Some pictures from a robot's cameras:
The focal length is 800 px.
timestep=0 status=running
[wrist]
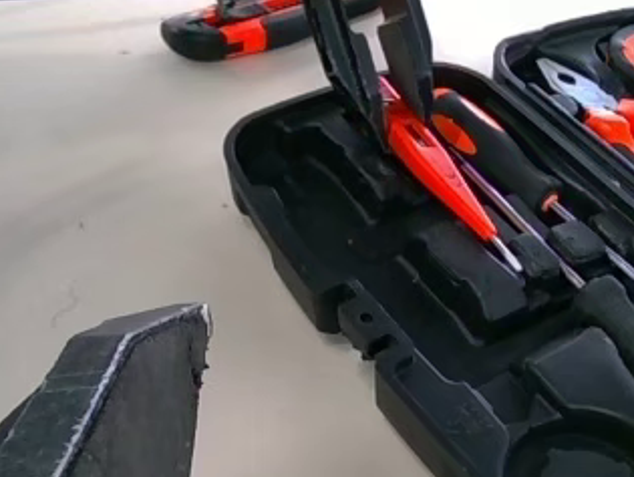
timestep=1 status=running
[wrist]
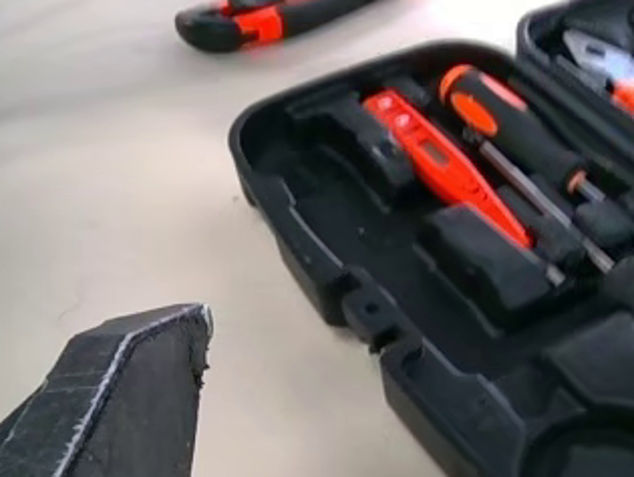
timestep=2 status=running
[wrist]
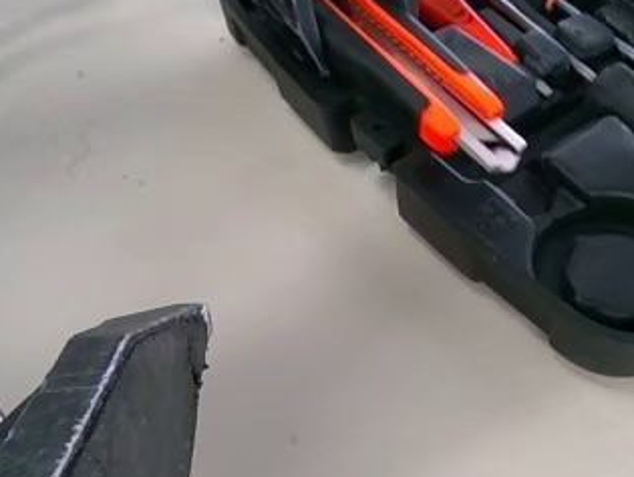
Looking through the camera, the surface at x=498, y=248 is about 24 cm away.
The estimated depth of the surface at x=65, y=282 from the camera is 27 cm.
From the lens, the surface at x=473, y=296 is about 26 cm away.
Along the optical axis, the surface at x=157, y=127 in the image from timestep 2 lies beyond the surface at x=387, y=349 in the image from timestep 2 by 7 cm.
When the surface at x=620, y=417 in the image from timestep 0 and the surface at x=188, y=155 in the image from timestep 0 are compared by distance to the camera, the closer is the surface at x=620, y=417 in the image from timestep 0.
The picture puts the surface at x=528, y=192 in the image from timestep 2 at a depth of 27 cm.
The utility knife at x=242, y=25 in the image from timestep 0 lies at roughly 42 cm from the camera.
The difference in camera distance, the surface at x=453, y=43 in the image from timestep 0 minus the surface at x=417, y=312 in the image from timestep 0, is 14 cm.
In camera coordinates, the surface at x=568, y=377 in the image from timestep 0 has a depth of 26 cm.
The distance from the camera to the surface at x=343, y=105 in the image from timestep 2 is 29 cm.
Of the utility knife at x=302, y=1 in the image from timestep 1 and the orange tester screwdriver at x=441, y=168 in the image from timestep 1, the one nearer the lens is the orange tester screwdriver.
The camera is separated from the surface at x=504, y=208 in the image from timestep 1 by 30 cm.
